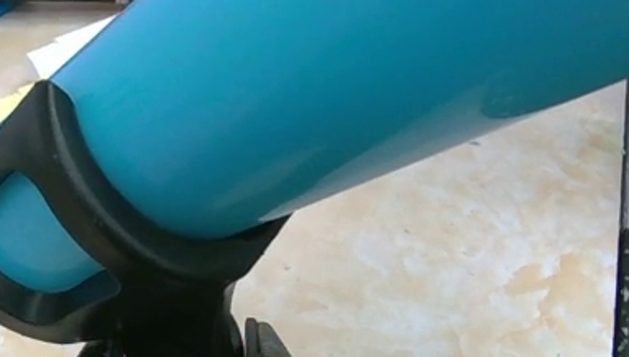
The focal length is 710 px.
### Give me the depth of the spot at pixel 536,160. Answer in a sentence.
The spot at pixel 536,160 is at a depth of 17.8 in.

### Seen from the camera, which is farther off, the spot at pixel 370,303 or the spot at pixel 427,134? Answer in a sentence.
From the camera's viewpoint, the farther of the spot at pixel 370,303 and the spot at pixel 427,134 is the spot at pixel 370,303.

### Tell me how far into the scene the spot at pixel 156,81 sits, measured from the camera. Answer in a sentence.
The camera sees the spot at pixel 156,81 at a depth of 3.2 in.

